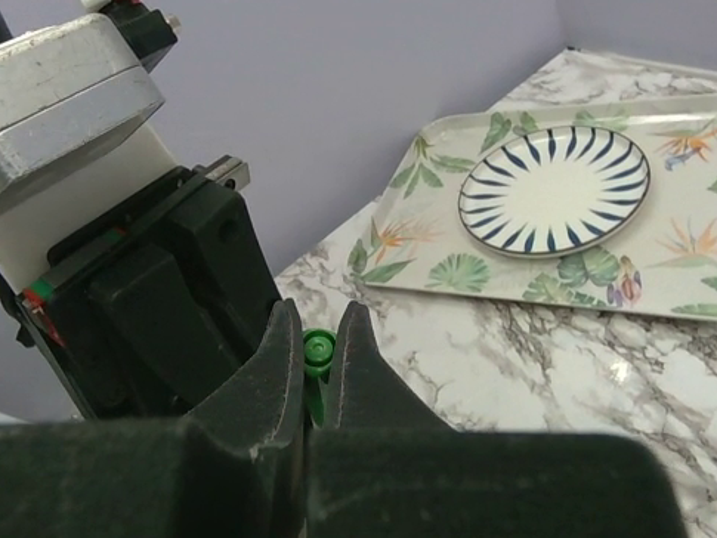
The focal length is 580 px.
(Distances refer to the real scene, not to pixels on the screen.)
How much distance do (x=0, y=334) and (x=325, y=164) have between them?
0.442 meters

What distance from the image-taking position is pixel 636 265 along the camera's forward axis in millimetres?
547

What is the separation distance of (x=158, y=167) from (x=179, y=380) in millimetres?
62

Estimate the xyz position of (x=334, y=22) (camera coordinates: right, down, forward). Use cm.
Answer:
(-2.9, -29.7, 68.7)

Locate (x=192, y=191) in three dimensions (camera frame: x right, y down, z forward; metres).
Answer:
(-0.049, -0.023, 0.169)

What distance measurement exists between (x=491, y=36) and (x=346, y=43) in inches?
9.16

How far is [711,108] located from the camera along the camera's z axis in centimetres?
64.0

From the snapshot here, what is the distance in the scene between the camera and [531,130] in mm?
741

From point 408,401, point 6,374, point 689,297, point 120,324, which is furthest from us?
point 6,374

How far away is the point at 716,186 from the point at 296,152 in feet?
1.547

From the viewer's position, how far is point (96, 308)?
0.149 m

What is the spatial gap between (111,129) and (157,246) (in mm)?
51

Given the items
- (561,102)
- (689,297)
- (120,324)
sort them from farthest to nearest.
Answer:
(561,102) > (689,297) > (120,324)

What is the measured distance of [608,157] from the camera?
2.093 feet

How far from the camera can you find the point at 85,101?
0.114 meters

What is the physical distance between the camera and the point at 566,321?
1.796ft

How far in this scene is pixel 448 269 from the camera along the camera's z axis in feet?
2.108

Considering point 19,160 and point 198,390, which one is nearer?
point 19,160

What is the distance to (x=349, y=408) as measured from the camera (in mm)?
83

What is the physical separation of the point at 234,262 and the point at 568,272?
469mm

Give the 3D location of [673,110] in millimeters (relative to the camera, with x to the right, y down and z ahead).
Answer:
(364, -184, 662)

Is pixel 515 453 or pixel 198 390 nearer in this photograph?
pixel 515 453

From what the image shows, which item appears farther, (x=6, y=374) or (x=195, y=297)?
(x=6, y=374)
